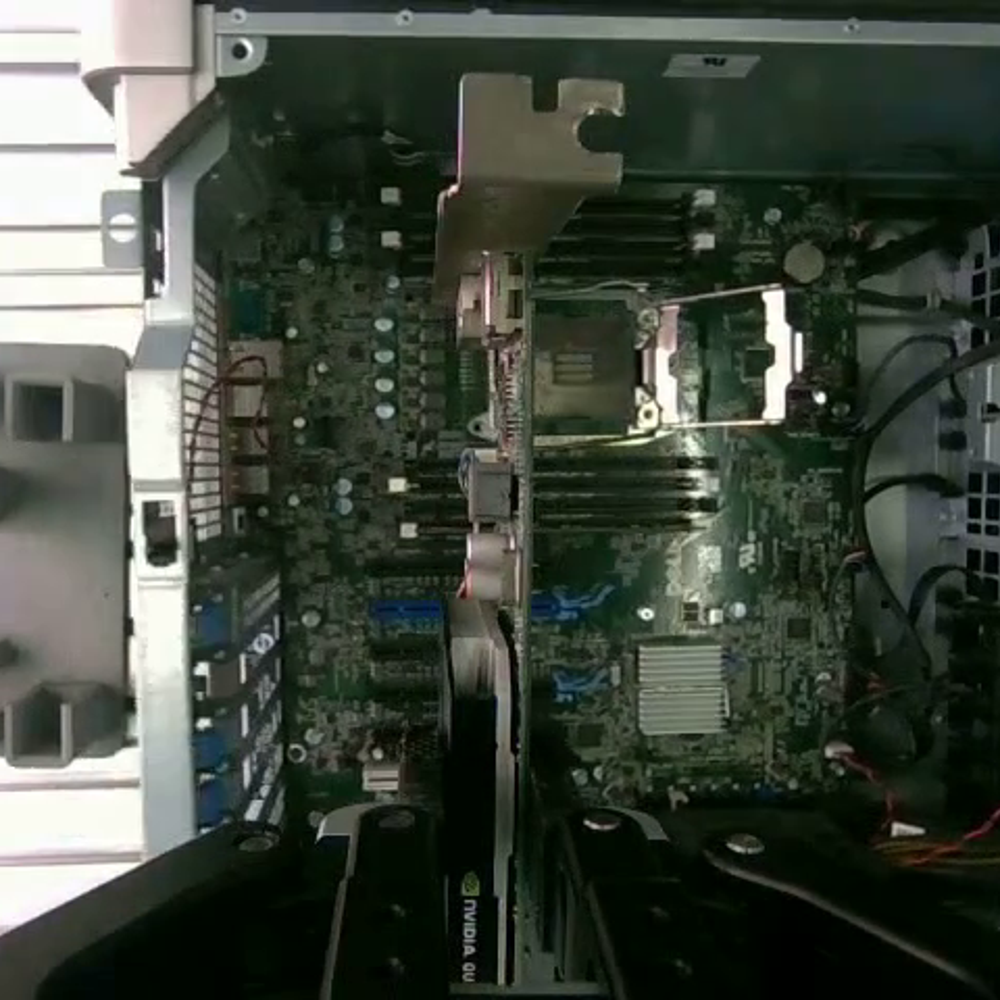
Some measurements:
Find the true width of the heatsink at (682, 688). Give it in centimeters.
I'd estimate 4 centimeters.
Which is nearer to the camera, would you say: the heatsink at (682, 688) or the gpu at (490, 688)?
Pretty sure it's the gpu.
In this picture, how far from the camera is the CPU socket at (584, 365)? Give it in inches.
That's 16 inches.
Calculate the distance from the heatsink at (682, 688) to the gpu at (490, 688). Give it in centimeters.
Roughly 29 centimeters.
